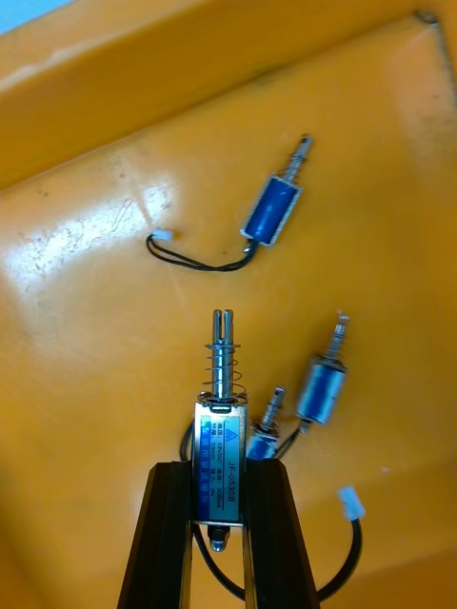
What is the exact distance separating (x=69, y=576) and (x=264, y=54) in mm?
291

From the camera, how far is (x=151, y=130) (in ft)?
0.571

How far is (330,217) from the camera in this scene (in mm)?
179

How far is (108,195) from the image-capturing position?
7.08 inches

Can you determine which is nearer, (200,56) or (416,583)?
(200,56)

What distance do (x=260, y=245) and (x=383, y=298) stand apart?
2.61 inches

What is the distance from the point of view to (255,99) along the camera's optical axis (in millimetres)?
170

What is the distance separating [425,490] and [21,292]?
0.782 feet

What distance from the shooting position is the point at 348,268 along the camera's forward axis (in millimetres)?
183

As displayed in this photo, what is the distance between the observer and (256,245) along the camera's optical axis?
16.9 centimetres

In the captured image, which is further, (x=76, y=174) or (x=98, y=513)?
(x=98, y=513)

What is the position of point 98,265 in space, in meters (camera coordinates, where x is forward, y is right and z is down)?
(0.186, -0.060, -0.015)

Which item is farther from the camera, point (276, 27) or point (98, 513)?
point (98, 513)

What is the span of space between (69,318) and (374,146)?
17.0cm

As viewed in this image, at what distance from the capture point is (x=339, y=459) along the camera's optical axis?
19.9 cm

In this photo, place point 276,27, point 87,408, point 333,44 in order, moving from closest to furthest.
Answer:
point 276,27 → point 333,44 → point 87,408

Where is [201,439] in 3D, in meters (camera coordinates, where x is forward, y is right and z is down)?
(0.097, -0.005, 0.037)

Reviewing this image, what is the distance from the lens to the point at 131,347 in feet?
0.630

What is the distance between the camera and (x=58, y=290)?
0.188m

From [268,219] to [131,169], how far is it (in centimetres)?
7.0

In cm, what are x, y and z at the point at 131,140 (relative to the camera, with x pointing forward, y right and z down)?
(17.5, -4.1, -7.3)

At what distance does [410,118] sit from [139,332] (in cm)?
16.4

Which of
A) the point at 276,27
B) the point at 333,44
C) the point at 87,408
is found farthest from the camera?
the point at 87,408
